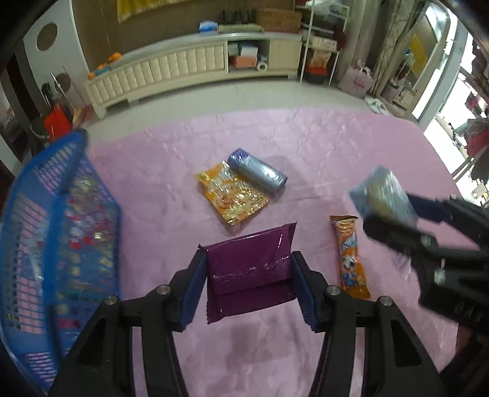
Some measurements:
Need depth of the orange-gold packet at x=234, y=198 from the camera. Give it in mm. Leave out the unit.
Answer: 219
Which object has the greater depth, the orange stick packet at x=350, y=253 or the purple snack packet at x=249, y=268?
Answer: orange stick packet
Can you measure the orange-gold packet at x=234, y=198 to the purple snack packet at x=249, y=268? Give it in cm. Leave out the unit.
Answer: 12.4
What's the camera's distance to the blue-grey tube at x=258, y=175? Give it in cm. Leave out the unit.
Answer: 22.5
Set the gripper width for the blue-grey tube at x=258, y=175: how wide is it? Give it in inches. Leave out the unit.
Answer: 1.2
